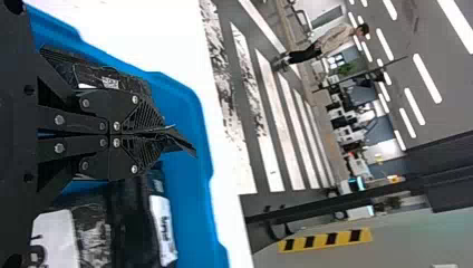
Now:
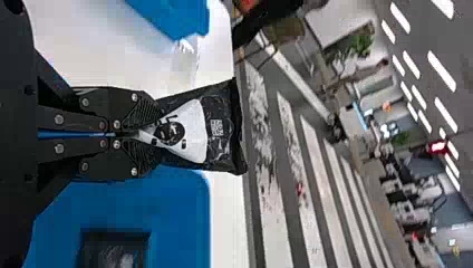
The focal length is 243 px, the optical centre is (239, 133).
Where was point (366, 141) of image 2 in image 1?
[316, 73]
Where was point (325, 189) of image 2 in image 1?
[280, 118]
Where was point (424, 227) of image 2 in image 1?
[358, 145]
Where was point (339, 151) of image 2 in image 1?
[292, 83]
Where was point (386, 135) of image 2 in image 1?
[333, 66]
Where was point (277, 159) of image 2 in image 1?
[235, 93]
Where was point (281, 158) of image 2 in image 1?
[239, 91]
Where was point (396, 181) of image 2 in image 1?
[340, 109]
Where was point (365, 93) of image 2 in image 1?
[316, 24]
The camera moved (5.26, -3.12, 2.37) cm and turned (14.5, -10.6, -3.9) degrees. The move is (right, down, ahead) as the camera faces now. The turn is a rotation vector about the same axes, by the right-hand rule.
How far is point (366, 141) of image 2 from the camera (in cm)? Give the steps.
Match in image 1: (316, 73)
Lens distortion: small
With the camera's turn undone = (316, 73) rotated by (-14.5, 10.6, 3.9) degrees = (368, 141)
Disparity in x = 368 − 366 = 2 px, too small to triangulate
Depth by eye ≈ 664.1 cm
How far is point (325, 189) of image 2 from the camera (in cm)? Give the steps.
Match in image 1: (280, 118)
Lens distortion: small
With the camera's turn undone = (280, 118) rotated by (-14.5, 10.6, 3.9) degrees = (329, 186)
Disparity in x = 329 − 325 = 4 px, too small to triangulate
Depth by eye ≈ 338.6 cm
